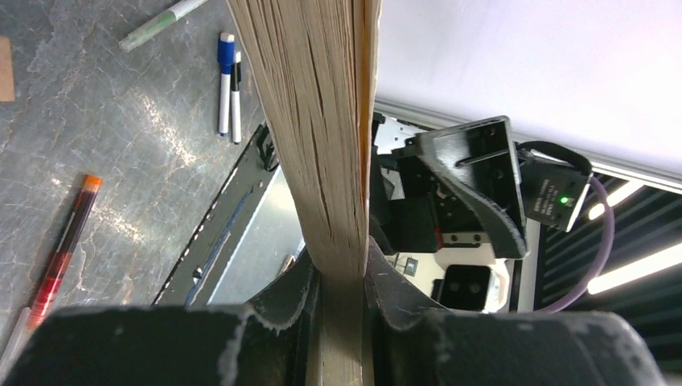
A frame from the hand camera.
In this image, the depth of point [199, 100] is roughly 352 mm.
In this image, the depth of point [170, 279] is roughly 394 mm.
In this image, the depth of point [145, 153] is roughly 302 mm.
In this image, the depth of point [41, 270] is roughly 240 mm.
